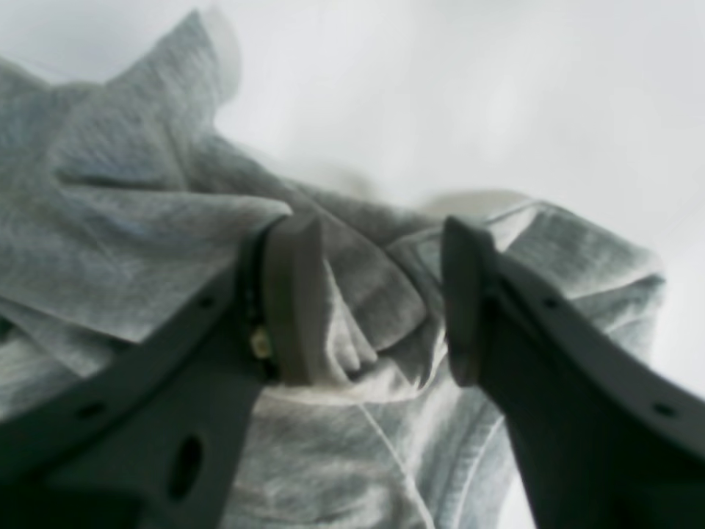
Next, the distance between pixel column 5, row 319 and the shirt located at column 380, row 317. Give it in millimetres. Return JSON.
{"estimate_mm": 115}
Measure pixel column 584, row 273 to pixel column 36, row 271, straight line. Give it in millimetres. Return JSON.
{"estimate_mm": 164}
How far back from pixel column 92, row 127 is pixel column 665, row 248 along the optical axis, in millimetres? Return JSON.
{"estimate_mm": 25}
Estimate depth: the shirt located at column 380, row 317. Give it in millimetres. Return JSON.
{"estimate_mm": 120}
